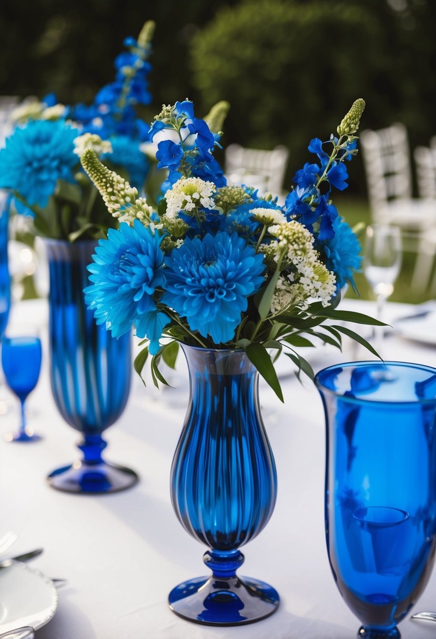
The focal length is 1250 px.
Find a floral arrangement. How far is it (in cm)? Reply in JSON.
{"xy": [224, 253], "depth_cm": 111.4}
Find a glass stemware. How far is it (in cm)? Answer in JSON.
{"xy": [382, 260], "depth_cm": 196.6}
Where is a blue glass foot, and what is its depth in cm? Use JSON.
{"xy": [223, 594], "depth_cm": 123.0}
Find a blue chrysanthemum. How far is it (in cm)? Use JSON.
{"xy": [128, 282], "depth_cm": 111.9}
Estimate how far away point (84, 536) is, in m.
1.370
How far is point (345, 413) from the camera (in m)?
1.047
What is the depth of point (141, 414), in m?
1.750
